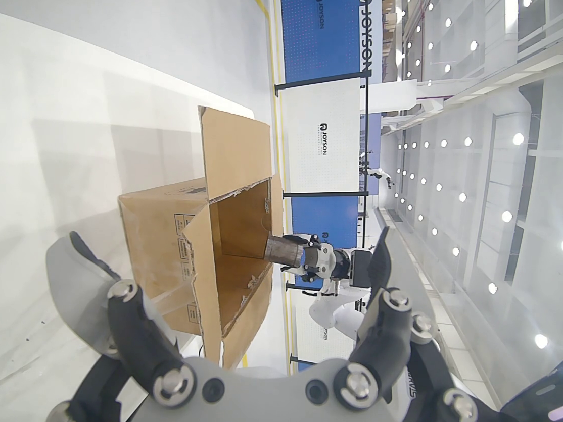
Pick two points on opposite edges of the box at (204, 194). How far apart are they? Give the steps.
True span ≈ 35.4 cm
Edge pixels: (179, 330), (220, 111)
Span in the image = √((220 - 179)² + (330 - 111)²) = 223 px
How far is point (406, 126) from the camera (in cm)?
602.4
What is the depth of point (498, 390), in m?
4.185
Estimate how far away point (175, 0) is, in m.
1.338
